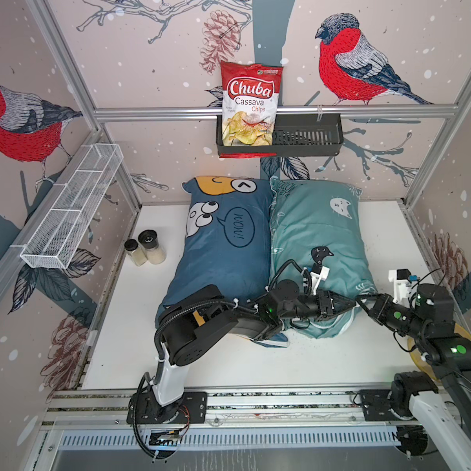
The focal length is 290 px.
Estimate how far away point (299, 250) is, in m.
0.892
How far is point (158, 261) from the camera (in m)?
1.036
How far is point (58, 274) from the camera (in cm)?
81.0
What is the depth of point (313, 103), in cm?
96.6
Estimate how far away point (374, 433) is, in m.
0.715
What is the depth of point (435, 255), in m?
1.108
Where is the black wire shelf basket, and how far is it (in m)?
(245, 128), 0.890 m
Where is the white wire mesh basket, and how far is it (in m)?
(51, 243), 0.710 m
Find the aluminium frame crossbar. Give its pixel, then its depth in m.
(101, 112), 0.949 m
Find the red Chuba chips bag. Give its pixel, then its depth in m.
(250, 92), 0.842 m
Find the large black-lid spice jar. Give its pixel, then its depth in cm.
(147, 239), 97.1 cm
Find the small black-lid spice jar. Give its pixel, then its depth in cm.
(131, 245), 97.8 cm
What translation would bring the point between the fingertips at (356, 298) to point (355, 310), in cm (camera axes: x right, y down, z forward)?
-0.1, 3.4, 0.4
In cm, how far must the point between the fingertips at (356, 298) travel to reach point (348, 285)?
9.1
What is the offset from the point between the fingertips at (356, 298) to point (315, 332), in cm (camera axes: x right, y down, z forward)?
-9.4, 12.0, 7.7
